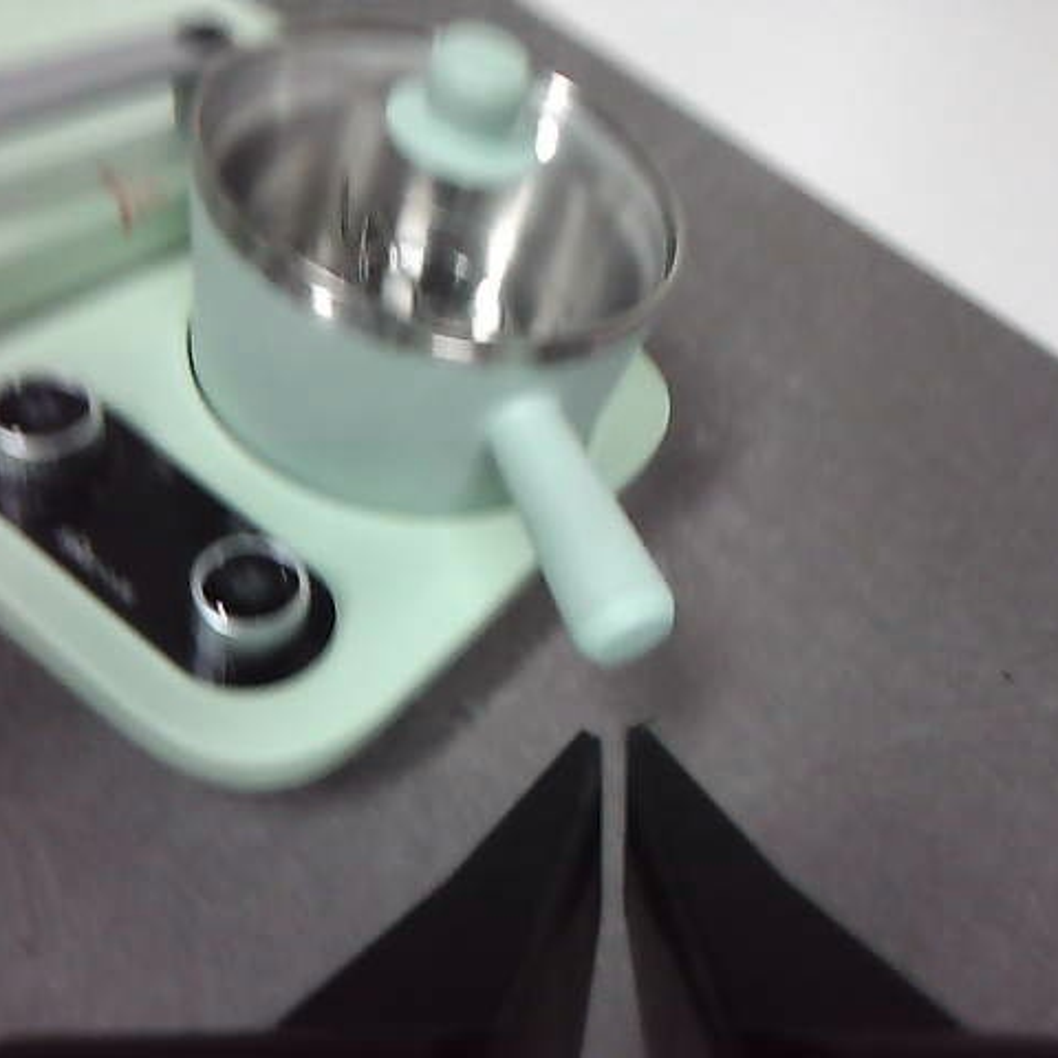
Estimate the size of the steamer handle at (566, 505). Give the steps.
True span ≈ 8.8 cm
Edge pixels: (512, 396), (641, 655)
Span in the image = sqrt((641 - 512)^2 + (655 - 396)^2) = 289 px
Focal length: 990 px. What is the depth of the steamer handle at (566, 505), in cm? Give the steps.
Distance = focal length * true span / span in the image = 990 * 8.8 / 289 = 30.1 cm
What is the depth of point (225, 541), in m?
0.32
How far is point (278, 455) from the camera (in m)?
0.33
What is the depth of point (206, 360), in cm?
33.3
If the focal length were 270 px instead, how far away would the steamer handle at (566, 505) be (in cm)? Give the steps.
Distance = focal length * true span / span in the image = 270 * 8.8 / 289 = 8.2 cm
